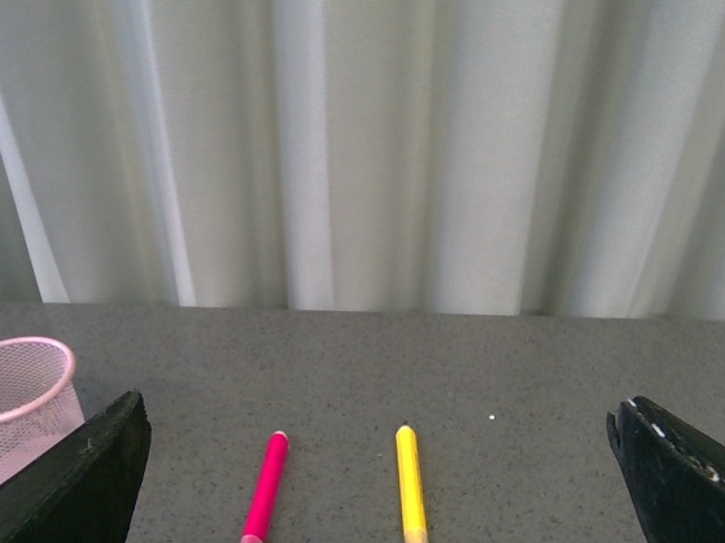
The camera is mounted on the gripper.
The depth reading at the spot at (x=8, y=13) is 18.7 inches.
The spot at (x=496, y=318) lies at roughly 25.1 inches from the camera.
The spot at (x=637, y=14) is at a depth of 20.1 inches.
